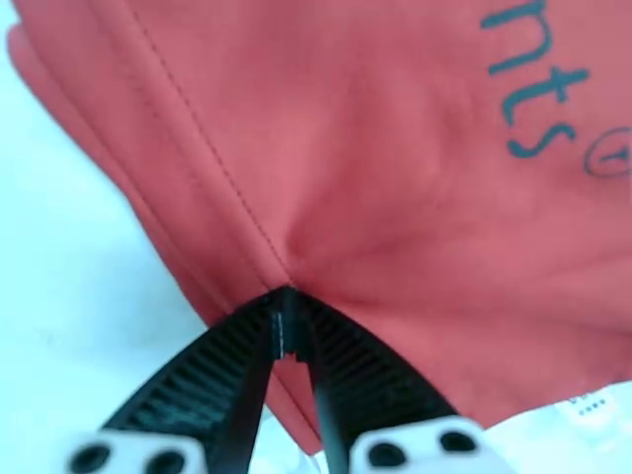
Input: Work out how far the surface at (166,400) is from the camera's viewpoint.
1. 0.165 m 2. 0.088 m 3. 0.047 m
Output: 2.
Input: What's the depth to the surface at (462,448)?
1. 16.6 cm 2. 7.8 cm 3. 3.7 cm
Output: 2.
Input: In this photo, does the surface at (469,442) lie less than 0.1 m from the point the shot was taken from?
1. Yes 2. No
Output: 1.
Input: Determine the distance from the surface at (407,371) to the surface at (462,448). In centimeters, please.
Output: 1.9 cm
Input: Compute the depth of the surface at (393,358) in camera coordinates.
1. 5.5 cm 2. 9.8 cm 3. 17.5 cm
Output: 2.
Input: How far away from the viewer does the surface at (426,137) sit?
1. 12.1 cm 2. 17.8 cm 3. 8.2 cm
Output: 1.
